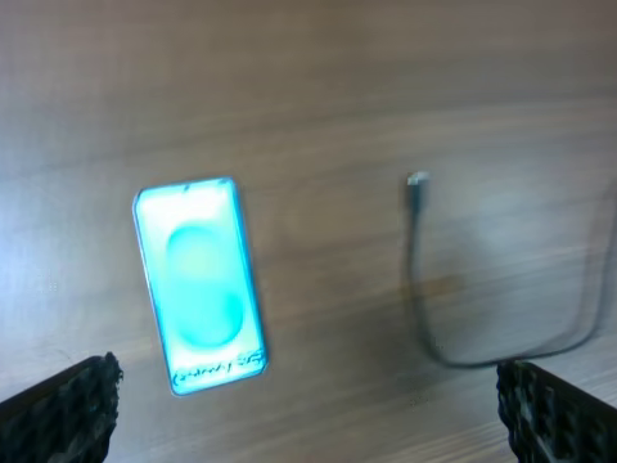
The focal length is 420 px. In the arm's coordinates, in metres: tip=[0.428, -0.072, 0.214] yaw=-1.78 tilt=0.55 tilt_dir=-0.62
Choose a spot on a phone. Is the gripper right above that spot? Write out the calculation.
Phone: pixel (190, 226)
Spot straight below the gripper: (242, 289)
Offset right in the picture: about -0.038 m
Offset up in the picture: about 0.045 m
Picture right, in the arm's axes = (cos(yaw), sin(yaw)) = (cos(-1.78), sin(-1.78)) = (-0.208, -0.978)
Picture up, in the arm's axes = (-sin(yaw), cos(yaw)) = (0.978, -0.208)
Move = offset right * picture right + offset up * picture up = -0.038 * (-0.208, -0.978) + 0.045 * (0.978, -0.208) = (0.052, 0.028) m
New position = tip + move = (0.428, -0.072) + (0.052, 0.028) = (0.480, -0.044) m
Length of the move = sqrt(0.052^2 + 0.028^2) = 0.059 m
Lined up (within 0.02 m)? 0.059 >= 0.02, so no
